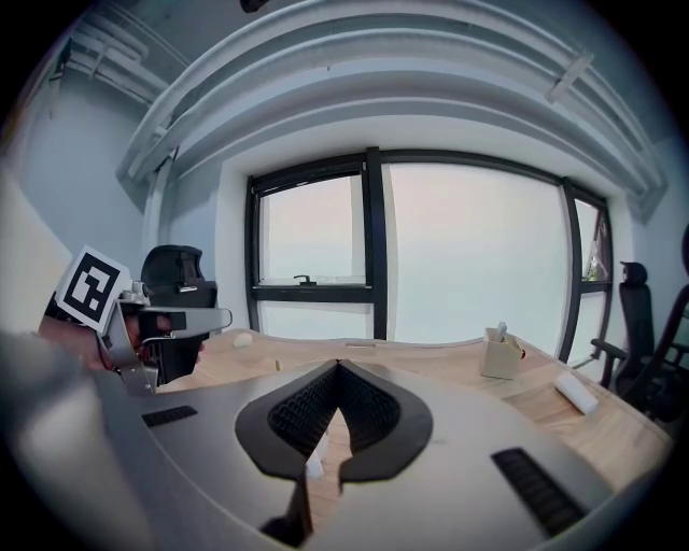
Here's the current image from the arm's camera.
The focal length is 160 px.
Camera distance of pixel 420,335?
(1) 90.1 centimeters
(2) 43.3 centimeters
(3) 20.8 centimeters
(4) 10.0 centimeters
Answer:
(1) 90.1 centimeters
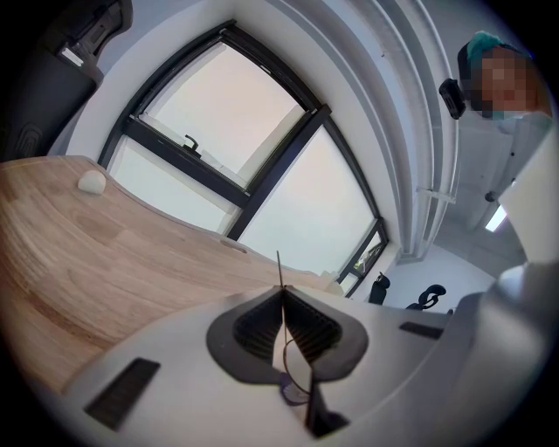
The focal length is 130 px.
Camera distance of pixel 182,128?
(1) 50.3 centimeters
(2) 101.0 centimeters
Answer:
(1) 50.3 centimeters
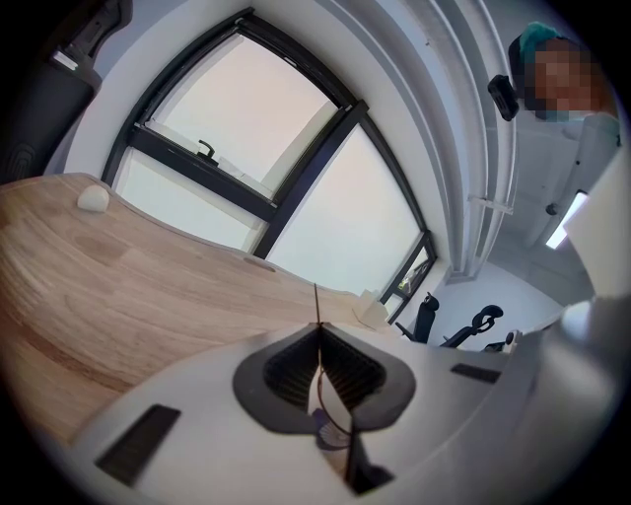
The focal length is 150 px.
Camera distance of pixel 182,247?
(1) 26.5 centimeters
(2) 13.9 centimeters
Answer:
(1) 26.5 centimeters
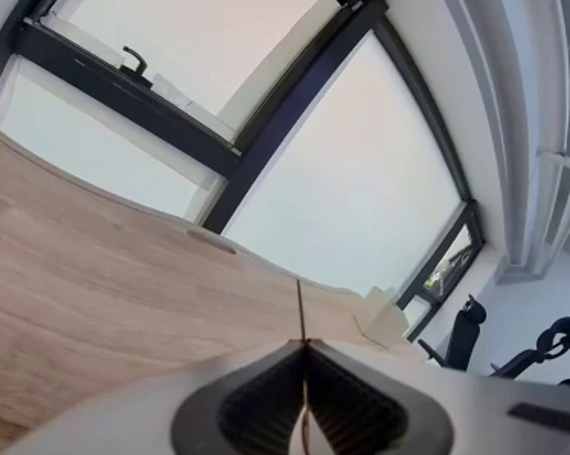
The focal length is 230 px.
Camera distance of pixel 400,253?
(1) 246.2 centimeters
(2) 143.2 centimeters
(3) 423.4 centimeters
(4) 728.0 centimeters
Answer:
(2) 143.2 centimeters
